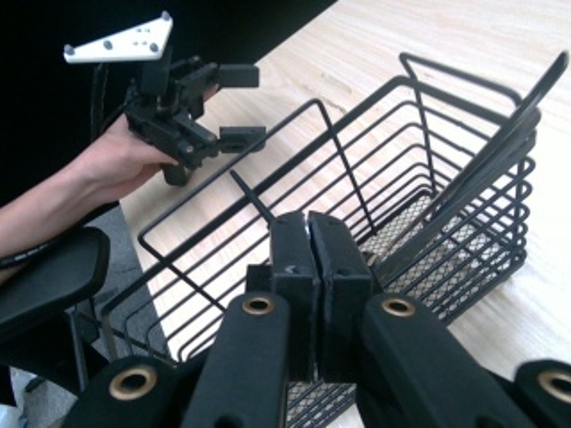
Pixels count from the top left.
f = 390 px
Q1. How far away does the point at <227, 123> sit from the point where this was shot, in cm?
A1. 47.2 centimeters

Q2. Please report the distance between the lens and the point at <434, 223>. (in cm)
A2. 14.8 centimeters

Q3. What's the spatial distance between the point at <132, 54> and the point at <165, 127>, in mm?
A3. 60 millimeters

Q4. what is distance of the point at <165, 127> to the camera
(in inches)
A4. 12.6 inches

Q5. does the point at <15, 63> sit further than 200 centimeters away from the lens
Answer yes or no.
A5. No

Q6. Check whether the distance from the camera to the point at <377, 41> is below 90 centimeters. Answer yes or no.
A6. Yes

